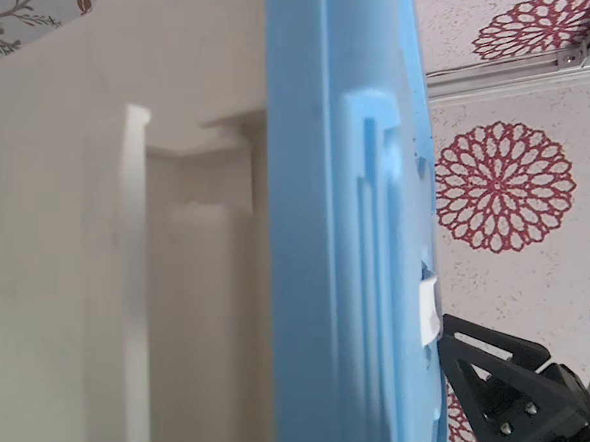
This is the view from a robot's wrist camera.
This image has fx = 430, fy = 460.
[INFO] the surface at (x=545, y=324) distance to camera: 767 mm
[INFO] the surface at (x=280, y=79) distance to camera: 85 mm
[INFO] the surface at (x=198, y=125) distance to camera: 99 mm
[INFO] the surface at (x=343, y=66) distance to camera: 85 mm
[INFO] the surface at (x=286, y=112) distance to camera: 84 mm
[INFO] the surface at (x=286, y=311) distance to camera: 83 mm
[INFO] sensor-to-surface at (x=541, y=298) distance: 772 mm
